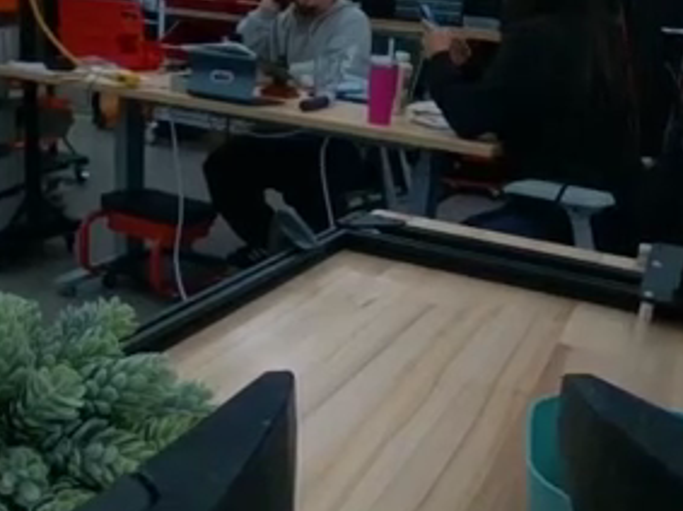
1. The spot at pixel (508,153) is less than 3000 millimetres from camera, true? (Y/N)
Y.
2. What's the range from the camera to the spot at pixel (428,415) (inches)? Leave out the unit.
20.0
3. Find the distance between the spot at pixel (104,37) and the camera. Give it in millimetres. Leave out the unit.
3027
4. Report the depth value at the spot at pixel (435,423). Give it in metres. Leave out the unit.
0.501
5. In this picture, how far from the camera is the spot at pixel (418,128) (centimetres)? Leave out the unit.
221.7
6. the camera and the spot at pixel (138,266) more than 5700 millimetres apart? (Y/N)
N.
